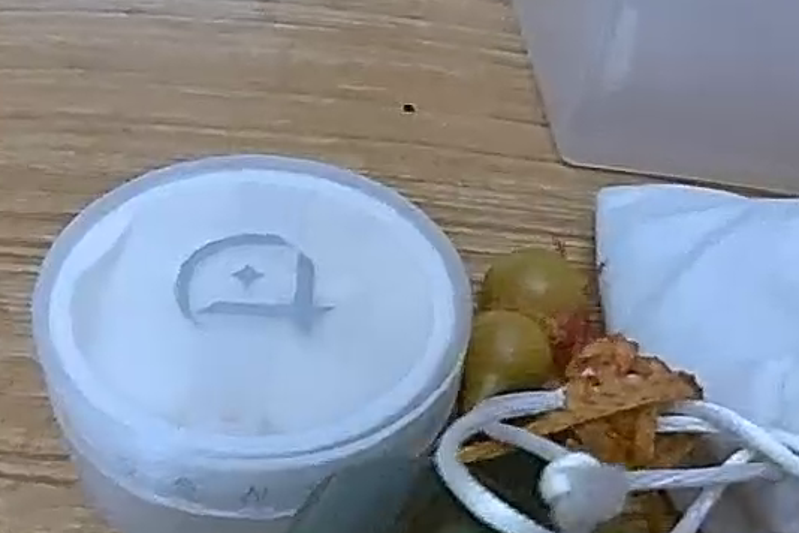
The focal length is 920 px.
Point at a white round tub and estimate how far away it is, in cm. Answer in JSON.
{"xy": [249, 343], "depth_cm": 13.2}
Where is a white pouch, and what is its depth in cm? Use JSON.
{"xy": [780, 358], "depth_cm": 12.7}
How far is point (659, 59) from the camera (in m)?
0.19
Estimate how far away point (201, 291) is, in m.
0.14
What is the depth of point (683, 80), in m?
0.20
